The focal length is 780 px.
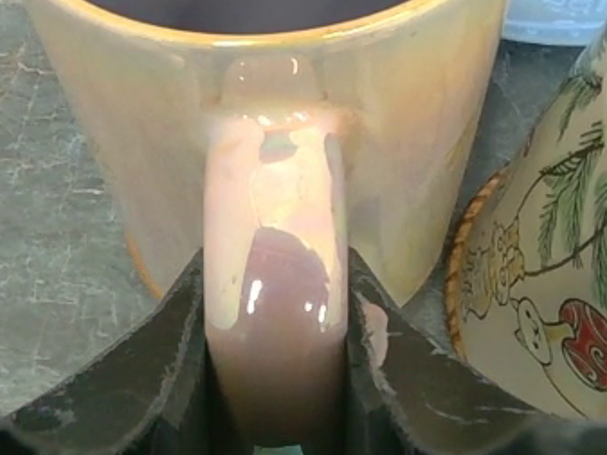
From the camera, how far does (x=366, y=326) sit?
10.7cm

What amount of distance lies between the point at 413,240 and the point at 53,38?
0.259 feet

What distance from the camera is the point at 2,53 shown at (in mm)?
246

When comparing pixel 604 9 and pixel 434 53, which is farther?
pixel 604 9

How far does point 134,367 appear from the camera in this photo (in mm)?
92

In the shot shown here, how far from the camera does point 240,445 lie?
0.371ft

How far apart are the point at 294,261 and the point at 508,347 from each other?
89 millimetres

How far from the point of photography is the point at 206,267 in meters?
0.107

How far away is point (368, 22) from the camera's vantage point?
9.8 cm

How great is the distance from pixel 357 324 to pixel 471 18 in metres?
0.046

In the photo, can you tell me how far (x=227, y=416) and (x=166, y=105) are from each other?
45 millimetres

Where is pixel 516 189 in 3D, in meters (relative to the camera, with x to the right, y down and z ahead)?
(0.043, -0.008, 0.160)

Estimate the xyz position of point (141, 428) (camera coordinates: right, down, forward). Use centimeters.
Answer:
(-1.5, 1.8, 7.2)

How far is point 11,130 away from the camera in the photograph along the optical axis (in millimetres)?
237

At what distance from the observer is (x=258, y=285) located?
0.336 ft

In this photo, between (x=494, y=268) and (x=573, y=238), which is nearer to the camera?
(x=573, y=238)

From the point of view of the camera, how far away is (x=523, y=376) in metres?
0.173

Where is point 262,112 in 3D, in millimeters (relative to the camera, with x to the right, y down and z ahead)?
(-6, -16, 108)

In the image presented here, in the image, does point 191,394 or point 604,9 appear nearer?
point 191,394

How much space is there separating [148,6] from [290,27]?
3.6cm

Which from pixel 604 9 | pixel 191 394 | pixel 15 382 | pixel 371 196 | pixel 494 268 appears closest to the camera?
pixel 191 394

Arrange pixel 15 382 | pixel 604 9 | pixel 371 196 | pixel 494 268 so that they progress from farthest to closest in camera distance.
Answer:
pixel 604 9 → pixel 15 382 → pixel 494 268 → pixel 371 196
